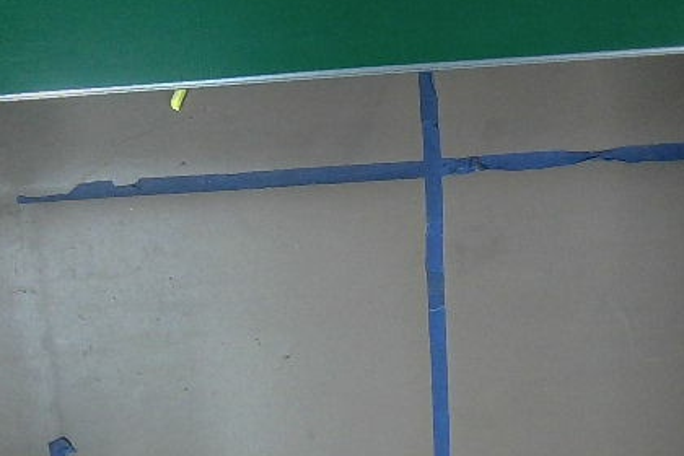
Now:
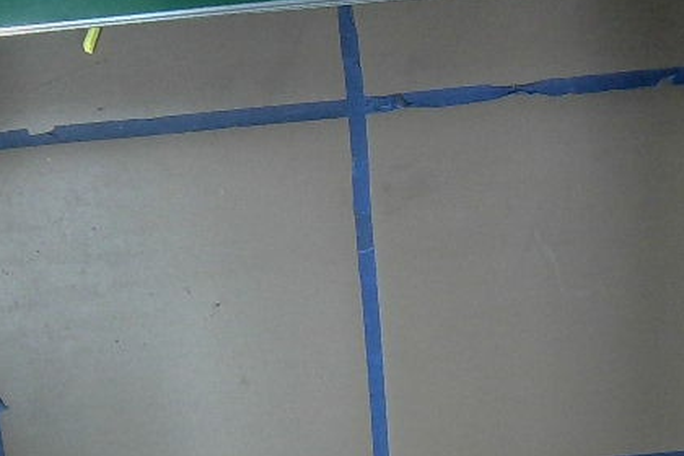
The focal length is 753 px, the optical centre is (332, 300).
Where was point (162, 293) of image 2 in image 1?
[232, 344]
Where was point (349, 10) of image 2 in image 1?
[429, 76]
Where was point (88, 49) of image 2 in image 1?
[175, 107]
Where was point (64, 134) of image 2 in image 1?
[147, 186]
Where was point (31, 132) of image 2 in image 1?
[116, 184]
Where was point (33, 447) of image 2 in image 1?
out of view
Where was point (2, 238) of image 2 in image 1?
[81, 285]
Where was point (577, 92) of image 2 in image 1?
[654, 159]
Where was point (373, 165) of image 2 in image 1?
[448, 225]
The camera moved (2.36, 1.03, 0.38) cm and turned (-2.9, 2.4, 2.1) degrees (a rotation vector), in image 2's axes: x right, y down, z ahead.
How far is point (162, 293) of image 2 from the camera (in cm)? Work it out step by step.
Same point in image 1: (232, 344)
Lens distortion: small
Without the rotation = (232, 344) rotated by (2.9, -2.4, -2.1) degrees = (201, 310)
Disparity in x = 201 − 162 = 39 px
Pixels from centre = 201 − 332 = -131 px
Depth = (focal length × move right − pixels from centre × move ahead) / disparity = (753 × 2.36 − (-131) × 0.38) / 39 = (1777.08 − (-49.78)) / 39 = 1826.86 / 39 = 46.8 cm
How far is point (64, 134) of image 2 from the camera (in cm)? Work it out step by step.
Same point in image 1: (147, 186)
Lens distortion: small
Without the rotation = (147, 186) rotated by (2.9, -2.4, -2.1) degrees = (107, 153)
Disparity in x = 107 − 64 = 43 px
Pixels from centre = 107 − 332 = -225 px
Depth = (focal length × move right − pixels from centre × move ahead) / disparity = (753 × 2.36 − (-225) × 0.38) / 43 = (1777.08 − (-85.5)) / 43 = 1862.58 / 43 = 43.3 cm
